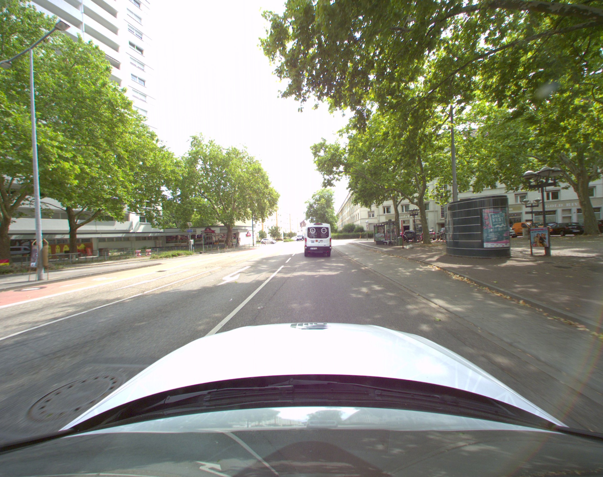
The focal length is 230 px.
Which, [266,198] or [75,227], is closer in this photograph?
[75,227]

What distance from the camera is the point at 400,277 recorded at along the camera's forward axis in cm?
804

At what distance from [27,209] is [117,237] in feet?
33.1

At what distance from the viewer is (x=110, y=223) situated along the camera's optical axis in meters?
35.3

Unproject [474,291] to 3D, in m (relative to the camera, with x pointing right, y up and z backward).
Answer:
(4.41, -1.39, -5.91)

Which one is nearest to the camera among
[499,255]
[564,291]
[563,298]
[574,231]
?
[563,298]

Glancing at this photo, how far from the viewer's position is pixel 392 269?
9890mm

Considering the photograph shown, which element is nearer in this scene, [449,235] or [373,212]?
[449,235]

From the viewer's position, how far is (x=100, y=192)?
20246 millimetres

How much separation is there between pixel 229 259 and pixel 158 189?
1956 centimetres

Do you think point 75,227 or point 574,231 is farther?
point 75,227

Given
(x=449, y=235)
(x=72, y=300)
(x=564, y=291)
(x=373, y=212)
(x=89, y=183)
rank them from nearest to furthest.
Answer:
(x=564, y=291) < (x=72, y=300) < (x=449, y=235) < (x=89, y=183) < (x=373, y=212)

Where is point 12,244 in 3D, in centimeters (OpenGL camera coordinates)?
(-2594, -64, -1994)

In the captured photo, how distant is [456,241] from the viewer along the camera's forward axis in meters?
11.3

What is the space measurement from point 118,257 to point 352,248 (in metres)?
27.4

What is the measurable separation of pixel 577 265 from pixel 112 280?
58.3 ft

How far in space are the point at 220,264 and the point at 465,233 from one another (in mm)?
13659

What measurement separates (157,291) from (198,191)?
3965 centimetres

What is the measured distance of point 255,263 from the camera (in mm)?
13290

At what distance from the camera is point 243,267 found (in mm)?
12024

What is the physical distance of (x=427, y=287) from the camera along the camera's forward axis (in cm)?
648

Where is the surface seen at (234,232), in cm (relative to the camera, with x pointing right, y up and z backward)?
(-1468, 99, -4669)

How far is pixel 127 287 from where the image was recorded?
26.8ft
